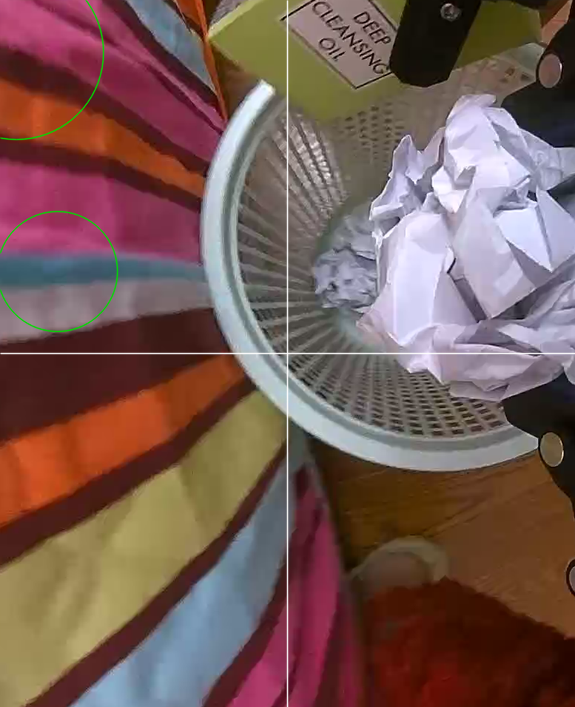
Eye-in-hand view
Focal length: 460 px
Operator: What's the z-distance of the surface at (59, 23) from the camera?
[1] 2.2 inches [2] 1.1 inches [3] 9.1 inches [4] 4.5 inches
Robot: 4
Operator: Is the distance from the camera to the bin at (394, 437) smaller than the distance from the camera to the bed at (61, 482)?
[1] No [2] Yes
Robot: 1
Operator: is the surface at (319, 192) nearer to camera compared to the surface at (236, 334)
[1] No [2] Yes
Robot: 1
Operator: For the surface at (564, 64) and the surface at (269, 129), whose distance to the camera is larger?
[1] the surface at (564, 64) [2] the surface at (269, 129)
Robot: 2
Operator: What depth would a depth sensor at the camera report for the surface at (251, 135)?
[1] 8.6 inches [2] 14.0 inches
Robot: 1
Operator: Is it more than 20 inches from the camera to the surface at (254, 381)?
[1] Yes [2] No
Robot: 2
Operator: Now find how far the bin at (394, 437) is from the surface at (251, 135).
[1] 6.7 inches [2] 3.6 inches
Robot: 1
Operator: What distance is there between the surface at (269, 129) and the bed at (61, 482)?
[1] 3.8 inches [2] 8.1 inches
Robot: 2
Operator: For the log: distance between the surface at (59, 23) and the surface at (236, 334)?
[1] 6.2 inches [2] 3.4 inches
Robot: 1
